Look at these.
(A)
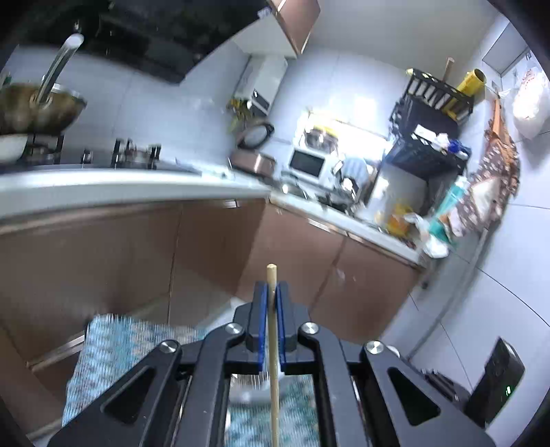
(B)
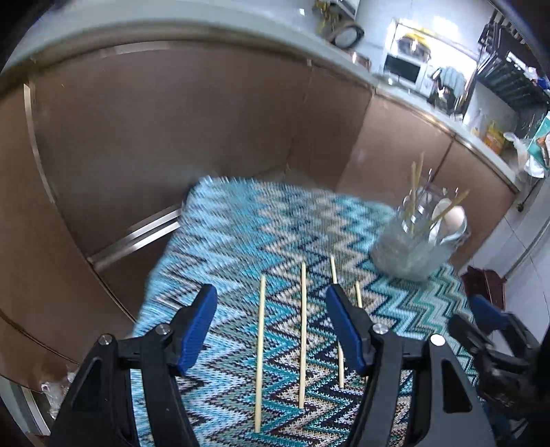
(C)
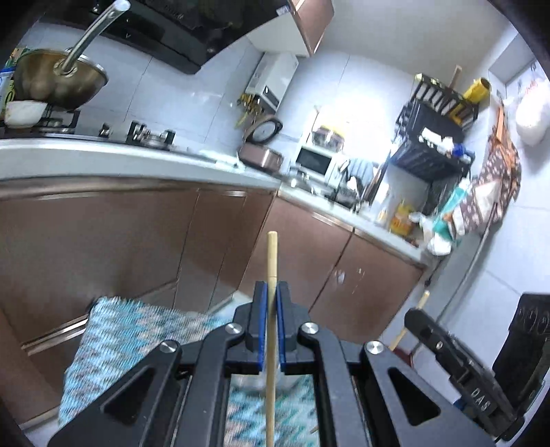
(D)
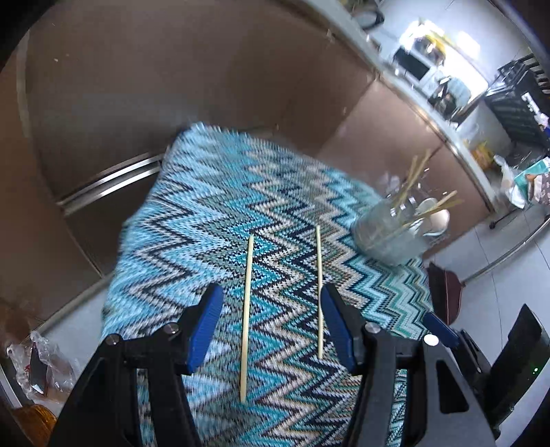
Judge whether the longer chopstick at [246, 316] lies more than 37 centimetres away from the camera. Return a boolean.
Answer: false
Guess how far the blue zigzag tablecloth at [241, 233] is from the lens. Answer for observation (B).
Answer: 31.7 centimetres from the camera.
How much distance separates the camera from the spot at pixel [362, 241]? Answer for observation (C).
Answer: About 97.3 centimetres.
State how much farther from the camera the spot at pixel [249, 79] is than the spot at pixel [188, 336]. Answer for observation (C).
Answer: Just about 79.0 centimetres.
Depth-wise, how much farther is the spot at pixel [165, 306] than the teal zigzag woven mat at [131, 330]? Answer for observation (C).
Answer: About 29.1 centimetres.
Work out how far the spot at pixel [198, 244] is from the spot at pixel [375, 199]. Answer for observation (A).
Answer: Close to 123.7 centimetres.
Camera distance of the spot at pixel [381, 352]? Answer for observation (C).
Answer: Estimated at 6.1 centimetres.
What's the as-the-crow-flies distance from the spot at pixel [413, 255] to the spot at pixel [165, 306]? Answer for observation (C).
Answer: roughly 109.8 centimetres
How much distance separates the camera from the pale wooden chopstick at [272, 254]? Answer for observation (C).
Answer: Depth: 12.8 centimetres.
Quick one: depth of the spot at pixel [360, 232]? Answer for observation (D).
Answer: About 33.3 centimetres from the camera.
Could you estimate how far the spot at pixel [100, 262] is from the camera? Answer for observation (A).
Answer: It's roughly 34.5 centimetres from the lens.
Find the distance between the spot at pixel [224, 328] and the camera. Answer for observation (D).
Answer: The depth is 19.2 centimetres.
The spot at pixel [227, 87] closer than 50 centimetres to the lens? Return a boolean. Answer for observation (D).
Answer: true
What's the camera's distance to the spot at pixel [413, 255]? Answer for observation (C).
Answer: It's roughly 87.0 centimetres from the lens.
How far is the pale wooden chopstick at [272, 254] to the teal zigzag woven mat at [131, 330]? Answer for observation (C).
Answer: 41.2 centimetres or so.
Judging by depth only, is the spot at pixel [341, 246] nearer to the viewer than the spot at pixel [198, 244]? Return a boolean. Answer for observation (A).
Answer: false
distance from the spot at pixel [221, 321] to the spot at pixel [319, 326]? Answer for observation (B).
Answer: Approximately 11.6 centimetres.
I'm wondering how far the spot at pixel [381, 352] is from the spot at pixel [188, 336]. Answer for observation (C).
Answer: Just about 45.0 centimetres.
